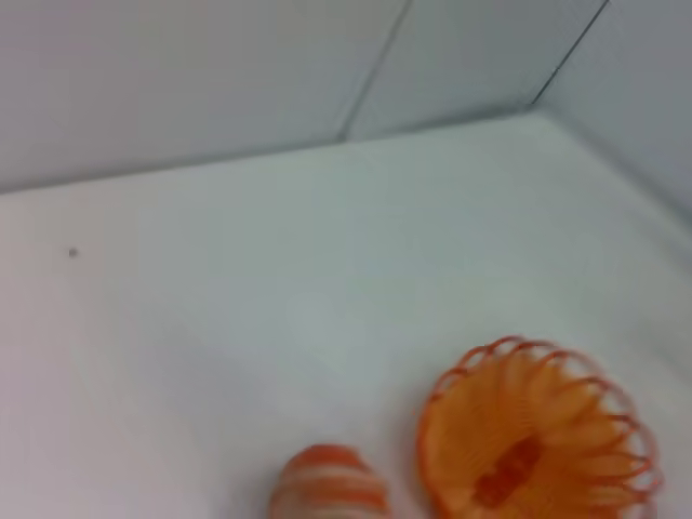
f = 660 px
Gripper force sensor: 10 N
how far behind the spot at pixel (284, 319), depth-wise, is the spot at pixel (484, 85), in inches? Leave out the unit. 11.1
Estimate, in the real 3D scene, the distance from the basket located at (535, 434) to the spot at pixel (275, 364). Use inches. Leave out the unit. 6.8
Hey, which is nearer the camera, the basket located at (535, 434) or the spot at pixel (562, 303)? basket located at (535, 434)
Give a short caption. Orange basket and striped object on white
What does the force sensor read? The gripper force sensor reads 10 N.
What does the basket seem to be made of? Plastic
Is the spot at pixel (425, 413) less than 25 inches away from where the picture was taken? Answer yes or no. Yes.
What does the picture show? A blurry view of a white surface with an orange scalloped basket and a rounded orange-and-white striped object at the bottom edge.
